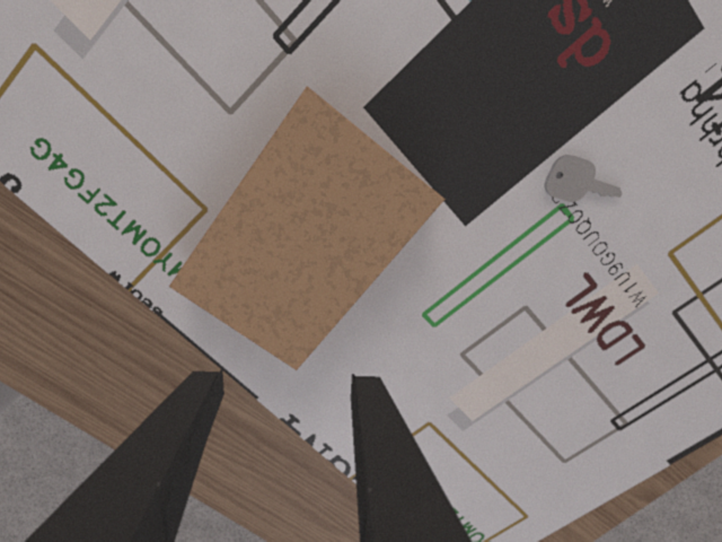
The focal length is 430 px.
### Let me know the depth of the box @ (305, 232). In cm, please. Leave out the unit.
21.9

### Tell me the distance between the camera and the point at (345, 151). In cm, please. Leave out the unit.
20.7

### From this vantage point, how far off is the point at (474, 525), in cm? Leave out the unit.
33.6

